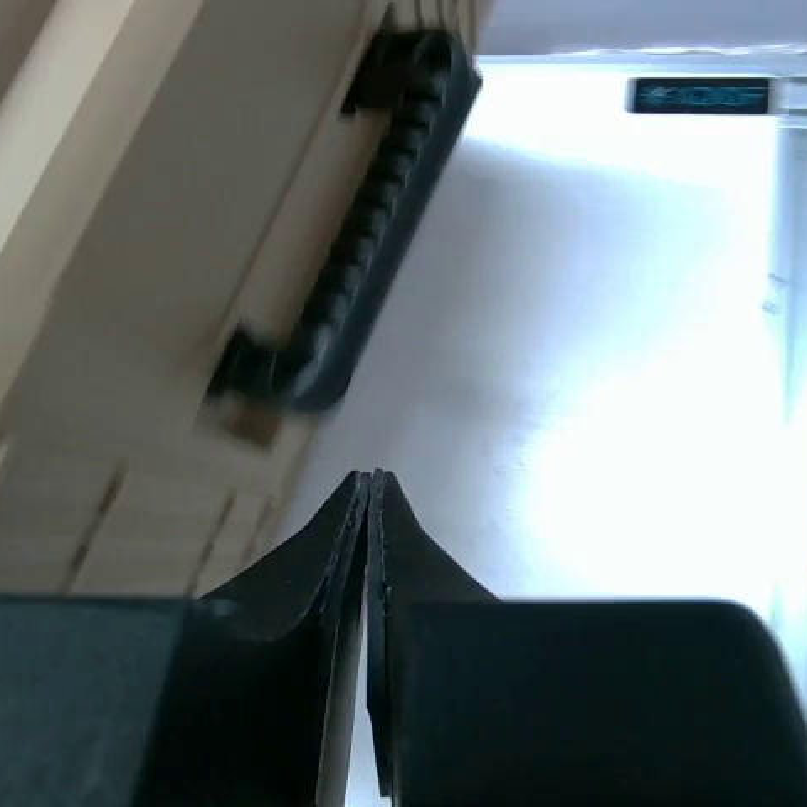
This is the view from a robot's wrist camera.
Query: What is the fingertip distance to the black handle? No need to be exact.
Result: 6in.
